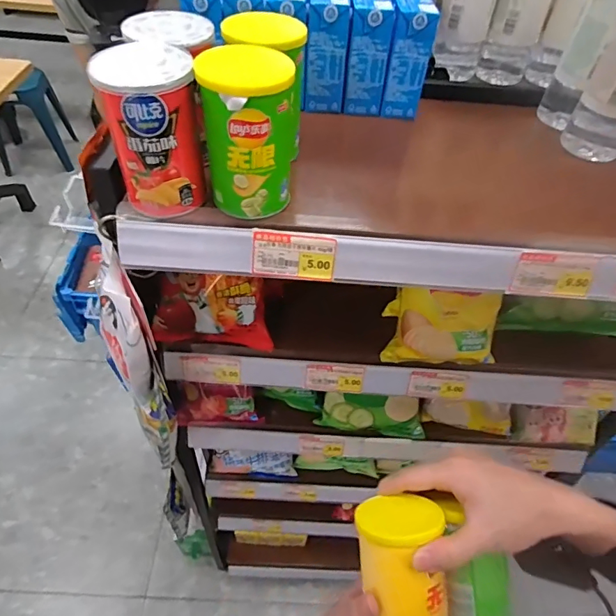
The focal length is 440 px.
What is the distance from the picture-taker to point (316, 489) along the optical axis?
854 mm

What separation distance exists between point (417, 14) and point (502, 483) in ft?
1.44

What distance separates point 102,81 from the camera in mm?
284

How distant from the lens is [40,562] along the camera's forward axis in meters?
1.38

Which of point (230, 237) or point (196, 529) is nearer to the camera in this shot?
point (230, 237)

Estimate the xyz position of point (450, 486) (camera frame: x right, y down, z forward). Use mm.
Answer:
(116, 145, 358)

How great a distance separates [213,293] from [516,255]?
30.5cm

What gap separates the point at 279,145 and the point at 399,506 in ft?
1.00

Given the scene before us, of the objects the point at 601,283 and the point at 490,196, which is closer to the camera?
the point at 601,283

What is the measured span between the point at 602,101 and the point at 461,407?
0.42m

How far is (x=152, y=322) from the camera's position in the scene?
50.9cm

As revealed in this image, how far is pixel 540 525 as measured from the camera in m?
0.34

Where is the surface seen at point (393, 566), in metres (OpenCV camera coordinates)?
(0.064, 0.193, 0.330)

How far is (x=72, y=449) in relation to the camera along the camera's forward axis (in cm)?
155.7

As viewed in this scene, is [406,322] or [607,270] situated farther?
[406,322]

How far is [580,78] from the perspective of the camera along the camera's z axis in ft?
1.58

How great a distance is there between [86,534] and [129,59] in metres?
1.59

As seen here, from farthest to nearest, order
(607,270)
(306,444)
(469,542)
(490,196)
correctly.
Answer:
1. (490,196)
2. (306,444)
3. (607,270)
4. (469,542)

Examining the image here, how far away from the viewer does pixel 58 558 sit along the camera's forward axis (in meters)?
1.39

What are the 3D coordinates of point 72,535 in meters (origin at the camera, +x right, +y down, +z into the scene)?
(-0.766, 0.741, 1.438)

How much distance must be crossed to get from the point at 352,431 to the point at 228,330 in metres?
0.28

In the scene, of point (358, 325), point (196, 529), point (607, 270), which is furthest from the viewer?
point (196, 529)

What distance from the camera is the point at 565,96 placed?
1.730ft
